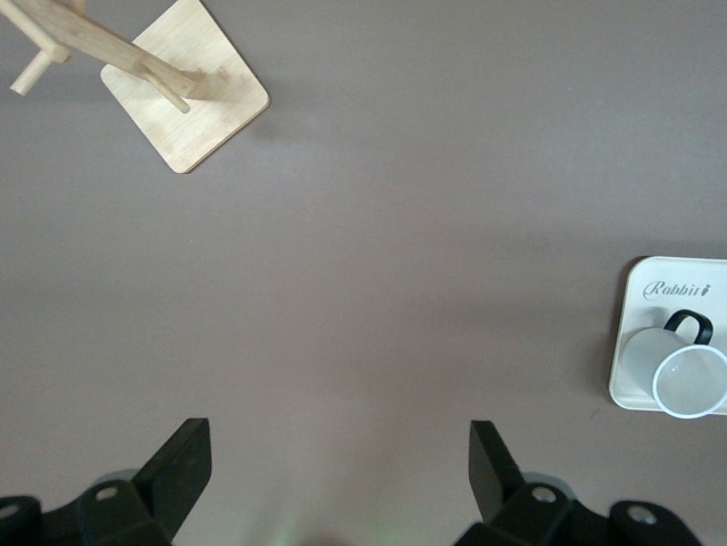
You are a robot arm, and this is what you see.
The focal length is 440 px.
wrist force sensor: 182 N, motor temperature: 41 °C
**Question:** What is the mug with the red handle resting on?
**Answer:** A white tray, but the handle is black.

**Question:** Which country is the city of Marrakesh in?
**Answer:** Marrakesh is in Morocco.

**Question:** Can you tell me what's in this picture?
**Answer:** Two black gripper fingers reach over a plain grey surface with a wooden stand at the top left and a white mug lying on a white tray at the right.

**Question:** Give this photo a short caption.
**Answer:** Gripper above a mug and wooden stand

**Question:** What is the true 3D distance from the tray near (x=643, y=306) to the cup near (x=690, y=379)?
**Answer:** approx. 112mm

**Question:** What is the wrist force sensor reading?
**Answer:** The wrist force sensor reads 182 N.

